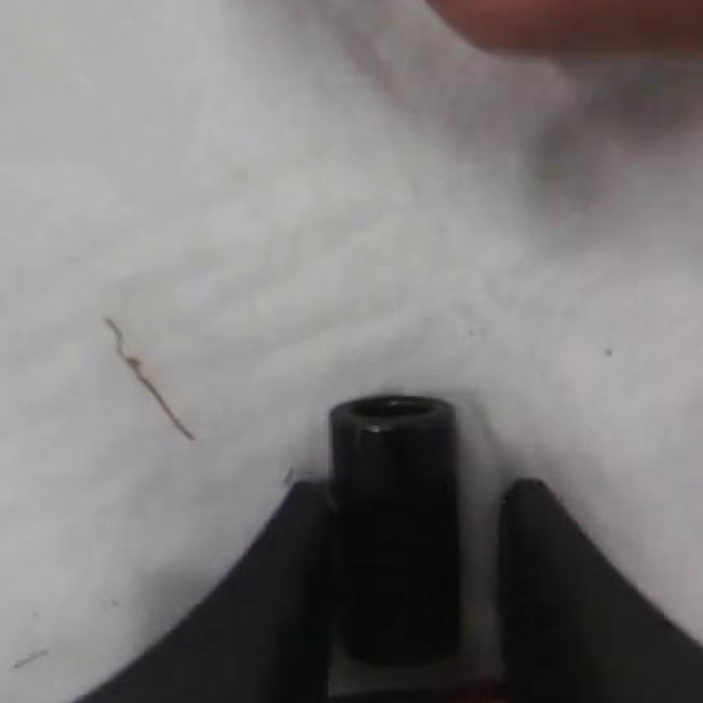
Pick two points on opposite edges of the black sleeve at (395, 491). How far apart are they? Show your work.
Actual size ≈ 3.5 cm
Endpoints: (393, 395), (400, 666)
Size in pixels = √((400 - 393)² + (666 - 395)²) = 271 px
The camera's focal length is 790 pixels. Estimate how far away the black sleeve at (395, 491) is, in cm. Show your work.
Depth = focal length × actual size / size in pixels = 790 × 3.5 / 271 = 10.2 cm
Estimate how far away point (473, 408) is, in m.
0.115
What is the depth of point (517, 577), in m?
0.084
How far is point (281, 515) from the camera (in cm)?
9.7
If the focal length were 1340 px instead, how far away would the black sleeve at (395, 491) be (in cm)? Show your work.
Depth = focal length × actual size / size in pixels = 1340 × 3.5 / 271 = 17.3 cm
